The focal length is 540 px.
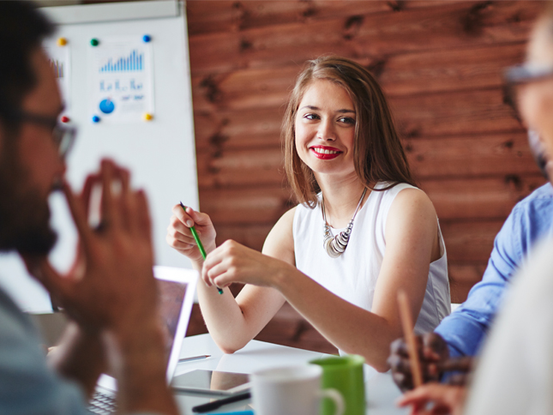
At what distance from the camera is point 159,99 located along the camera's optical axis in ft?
8.58

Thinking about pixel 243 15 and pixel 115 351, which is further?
pixel 243 15

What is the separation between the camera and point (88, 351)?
74cm

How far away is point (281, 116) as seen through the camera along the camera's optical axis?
2765 millimetres

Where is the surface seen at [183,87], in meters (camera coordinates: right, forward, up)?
(-0.44, 2.61, 0.57)

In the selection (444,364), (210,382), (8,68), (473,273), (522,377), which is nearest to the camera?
(522,377)

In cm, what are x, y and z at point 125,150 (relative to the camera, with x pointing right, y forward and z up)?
(-71, 262, 27)

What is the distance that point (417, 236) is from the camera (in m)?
1.34

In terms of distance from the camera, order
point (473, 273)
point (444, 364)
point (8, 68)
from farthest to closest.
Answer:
1. point (473, 273)
2. point (444, 364)
3. point (8, 68)

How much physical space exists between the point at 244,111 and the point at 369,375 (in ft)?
6.40

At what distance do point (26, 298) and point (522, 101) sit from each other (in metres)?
2.43

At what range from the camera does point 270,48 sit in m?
2.75

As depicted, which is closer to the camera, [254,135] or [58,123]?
[58,123]

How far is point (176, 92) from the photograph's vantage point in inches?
103

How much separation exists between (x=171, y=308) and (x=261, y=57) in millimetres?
1883

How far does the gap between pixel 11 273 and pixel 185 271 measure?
1684 millimetres

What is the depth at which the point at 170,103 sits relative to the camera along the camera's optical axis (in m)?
2.61

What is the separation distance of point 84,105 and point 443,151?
5.58 ft

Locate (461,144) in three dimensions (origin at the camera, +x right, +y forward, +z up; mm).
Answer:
(848, 2455, 289)

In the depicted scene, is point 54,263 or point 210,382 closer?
point 54,263

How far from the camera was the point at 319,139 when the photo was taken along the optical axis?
5.10 ft

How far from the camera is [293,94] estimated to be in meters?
1.71

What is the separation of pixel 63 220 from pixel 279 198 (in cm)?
102
